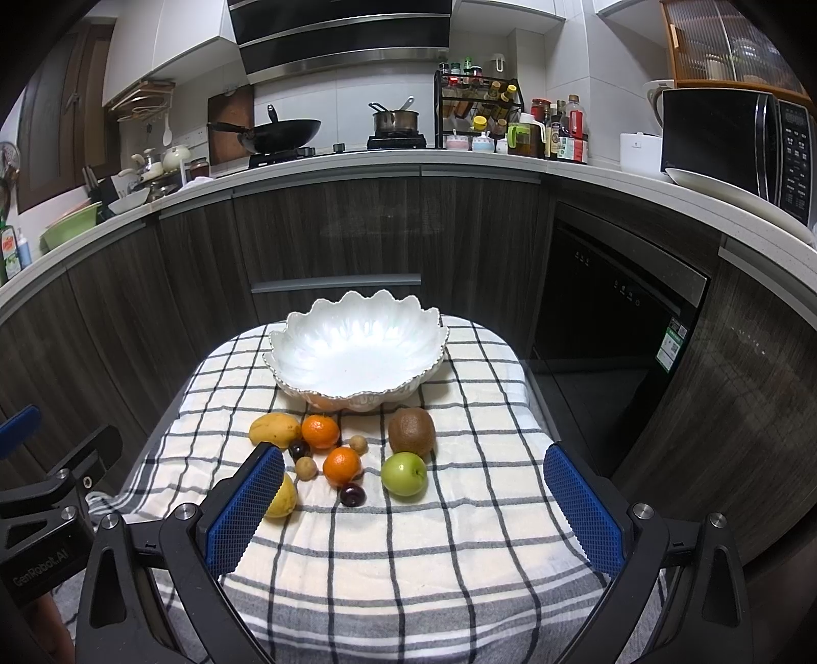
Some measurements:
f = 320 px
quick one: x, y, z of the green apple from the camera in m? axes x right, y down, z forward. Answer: (-0.010, 0.126, 0.307)
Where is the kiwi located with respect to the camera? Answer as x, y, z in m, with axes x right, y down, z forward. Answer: (-0.002, 0.092, 0.350)
